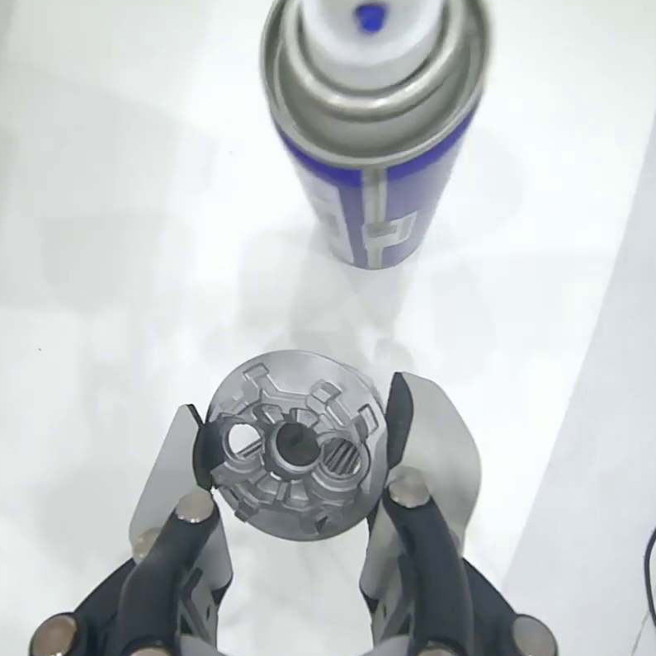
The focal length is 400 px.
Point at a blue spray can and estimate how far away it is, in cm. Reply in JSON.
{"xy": [374, 116], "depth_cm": 6.8}
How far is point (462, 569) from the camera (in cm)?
7.2
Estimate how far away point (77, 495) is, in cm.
21.1
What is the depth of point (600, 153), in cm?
14.6
